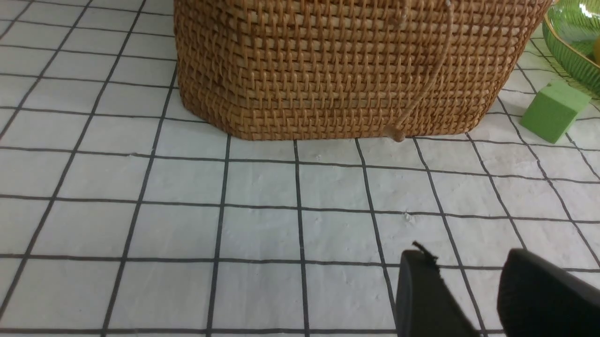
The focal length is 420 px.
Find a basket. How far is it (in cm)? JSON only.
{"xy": [352, 70], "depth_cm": 27.1}
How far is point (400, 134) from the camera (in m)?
0.32
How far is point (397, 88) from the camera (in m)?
0.29
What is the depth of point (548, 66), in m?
0.45
